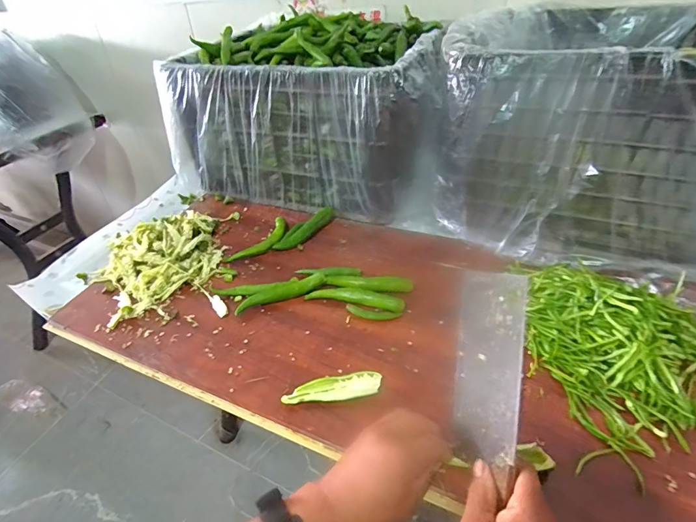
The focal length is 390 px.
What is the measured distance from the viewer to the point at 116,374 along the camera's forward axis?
1288mm

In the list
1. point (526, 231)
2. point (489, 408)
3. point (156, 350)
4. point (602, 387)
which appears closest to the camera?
point (489, 408)

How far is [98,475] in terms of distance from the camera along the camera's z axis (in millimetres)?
1098

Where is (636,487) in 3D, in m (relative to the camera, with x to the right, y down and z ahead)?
(0.255, 0.202, 0.370)

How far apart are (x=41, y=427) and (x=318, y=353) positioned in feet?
3.891

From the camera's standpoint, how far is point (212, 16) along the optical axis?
979mm

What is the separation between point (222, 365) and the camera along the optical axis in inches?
18.97

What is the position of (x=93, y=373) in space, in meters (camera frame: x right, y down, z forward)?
(-0.902, 0.398, 1.310)

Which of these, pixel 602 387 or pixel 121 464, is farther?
pixel 121 464

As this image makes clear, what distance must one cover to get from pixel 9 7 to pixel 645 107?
72.38 inches

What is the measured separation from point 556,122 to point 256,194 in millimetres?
517

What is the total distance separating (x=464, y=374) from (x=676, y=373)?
9.36 inches

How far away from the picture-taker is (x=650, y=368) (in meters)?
0.433

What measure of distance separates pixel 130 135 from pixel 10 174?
840 millimetres

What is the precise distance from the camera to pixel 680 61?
43.3 centimetres

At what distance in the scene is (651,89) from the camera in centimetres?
45.4

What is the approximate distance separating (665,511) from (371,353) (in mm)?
294

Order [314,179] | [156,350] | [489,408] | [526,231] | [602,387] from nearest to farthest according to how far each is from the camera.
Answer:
[489,408], [602,387], [156,350], [526,231], [314,179]

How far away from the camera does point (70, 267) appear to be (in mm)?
647

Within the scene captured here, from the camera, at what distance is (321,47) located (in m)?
0.694

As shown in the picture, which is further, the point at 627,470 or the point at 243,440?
the point at 243,440

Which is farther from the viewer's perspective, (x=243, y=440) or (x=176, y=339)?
(x=243, y=440)

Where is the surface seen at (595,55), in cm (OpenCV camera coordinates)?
(27.6, -23.0, 46.2)
